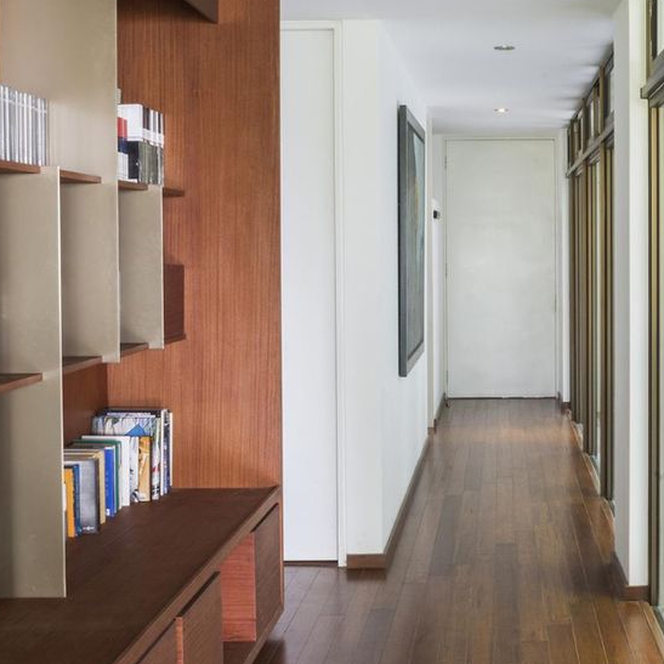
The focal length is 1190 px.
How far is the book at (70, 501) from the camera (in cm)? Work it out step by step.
Edges: (68, 464), (71, 539)
Physical size ~ 21.7 cm
Size in pixels = sqrt((71 - 68)**2 + (539 - 464)**2) = 75 px
Depth = focal length * physical size / size in pixels = 1190 * 21.7 / 75 = 344.3 cm
